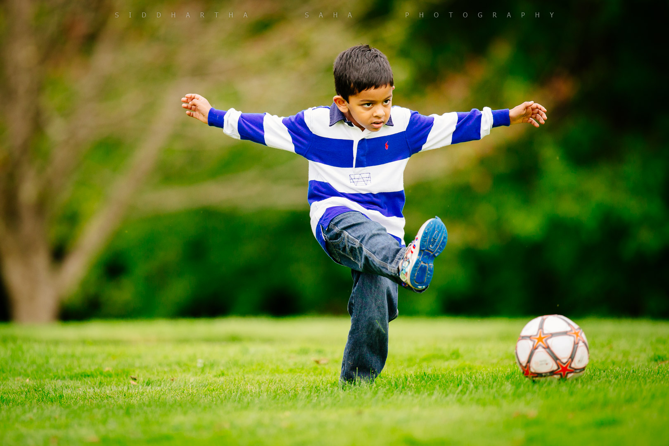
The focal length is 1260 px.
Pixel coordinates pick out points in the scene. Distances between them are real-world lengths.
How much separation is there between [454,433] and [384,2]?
26087mm

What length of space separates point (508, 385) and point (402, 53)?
23.1 meters

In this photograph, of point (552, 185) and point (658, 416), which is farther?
point (552, 185)

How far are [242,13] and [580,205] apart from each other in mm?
8363

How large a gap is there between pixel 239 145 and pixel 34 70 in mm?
8069

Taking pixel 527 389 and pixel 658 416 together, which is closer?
pixel 658 416

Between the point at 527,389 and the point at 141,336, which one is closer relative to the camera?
the point at 527,389

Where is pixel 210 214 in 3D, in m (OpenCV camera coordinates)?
(-3.20, -0.22, 32.69)

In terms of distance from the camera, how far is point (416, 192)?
101ft

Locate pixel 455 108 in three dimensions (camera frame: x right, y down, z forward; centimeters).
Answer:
(270, -256, 2828)

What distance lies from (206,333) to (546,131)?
626 inches

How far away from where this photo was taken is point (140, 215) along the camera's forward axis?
28.5 meters

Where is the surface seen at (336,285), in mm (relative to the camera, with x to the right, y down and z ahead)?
(49, 1628, 33125)

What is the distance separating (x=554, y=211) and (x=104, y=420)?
880 inches

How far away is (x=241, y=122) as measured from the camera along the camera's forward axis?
786cm

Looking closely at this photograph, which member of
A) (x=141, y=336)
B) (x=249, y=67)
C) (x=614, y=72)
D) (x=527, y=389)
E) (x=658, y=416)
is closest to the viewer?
(x=658, y=416)

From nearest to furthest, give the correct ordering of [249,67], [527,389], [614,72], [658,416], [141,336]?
1. [658,416]
2. [527,389]
3. [141,336]
4. [249,67]
5. [614,72]

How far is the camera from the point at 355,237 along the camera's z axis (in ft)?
22.8

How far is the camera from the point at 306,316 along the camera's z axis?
95.8 feet

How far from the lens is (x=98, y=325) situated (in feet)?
63.1

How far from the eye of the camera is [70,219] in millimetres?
32250

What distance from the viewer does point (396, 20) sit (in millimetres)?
26547

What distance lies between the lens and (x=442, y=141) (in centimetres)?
793
